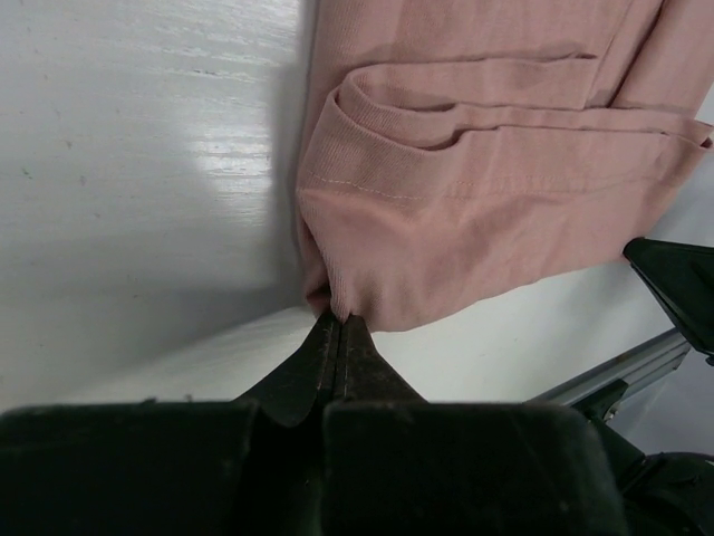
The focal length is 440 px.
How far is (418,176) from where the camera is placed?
0.461 feet

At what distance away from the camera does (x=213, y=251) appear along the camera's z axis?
0.13 metres

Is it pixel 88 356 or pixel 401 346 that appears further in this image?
pixel 401 346

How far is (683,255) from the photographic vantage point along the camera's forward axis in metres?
0.26

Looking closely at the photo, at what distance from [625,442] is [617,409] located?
0.12 metres

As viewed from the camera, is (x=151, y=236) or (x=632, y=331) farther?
(x=632, y=331)

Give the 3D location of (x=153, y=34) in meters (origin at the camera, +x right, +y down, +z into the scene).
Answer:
(-0.045, -0.053, 0.095)

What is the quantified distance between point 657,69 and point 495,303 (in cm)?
13.2

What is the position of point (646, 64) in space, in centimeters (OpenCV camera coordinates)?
(12.7, -9.3, 19.2)

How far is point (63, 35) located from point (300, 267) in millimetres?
88

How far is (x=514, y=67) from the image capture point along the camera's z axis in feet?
0.49

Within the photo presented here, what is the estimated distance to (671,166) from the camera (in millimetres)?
241

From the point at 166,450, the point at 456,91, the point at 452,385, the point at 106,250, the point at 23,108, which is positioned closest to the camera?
the point at 166,450

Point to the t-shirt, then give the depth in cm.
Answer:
[480, 212], 17.4 cm

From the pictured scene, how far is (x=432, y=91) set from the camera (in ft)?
0.44

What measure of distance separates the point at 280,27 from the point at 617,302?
1.145 feet

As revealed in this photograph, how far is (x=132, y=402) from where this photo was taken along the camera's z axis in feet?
0.46

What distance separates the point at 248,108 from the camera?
0.11 metres
